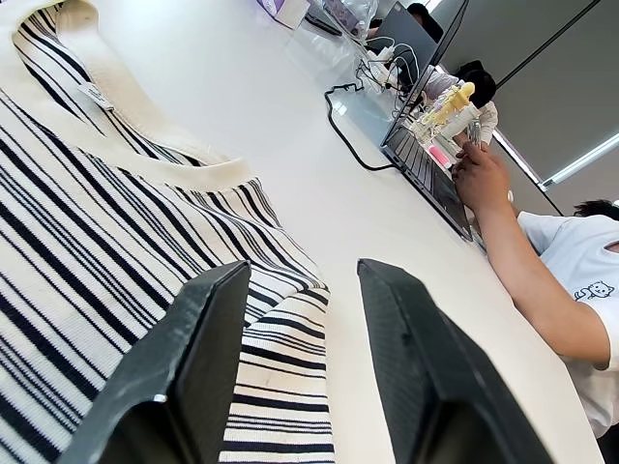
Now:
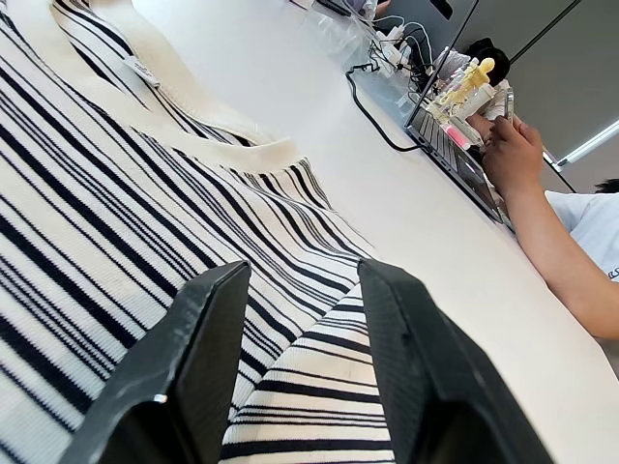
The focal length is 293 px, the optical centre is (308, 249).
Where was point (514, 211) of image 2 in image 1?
[485, 230]
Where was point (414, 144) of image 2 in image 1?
[388, 163]
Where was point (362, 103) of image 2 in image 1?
[336, 123]
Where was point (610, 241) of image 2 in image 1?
[579, 262]
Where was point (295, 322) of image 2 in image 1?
hidden
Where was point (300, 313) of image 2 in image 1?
hidden
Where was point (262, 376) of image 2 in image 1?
hidden
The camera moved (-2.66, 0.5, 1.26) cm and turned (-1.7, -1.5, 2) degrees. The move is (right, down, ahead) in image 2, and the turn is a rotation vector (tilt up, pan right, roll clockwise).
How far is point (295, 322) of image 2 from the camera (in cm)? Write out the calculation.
Match in image 1: hidden, so can't triangulate
Estimated depth ≈ 12.9 cm
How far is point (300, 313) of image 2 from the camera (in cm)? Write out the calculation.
Match in image 1: hidden, so can't triangulate
Estimated depth ≈ 13.4 cm
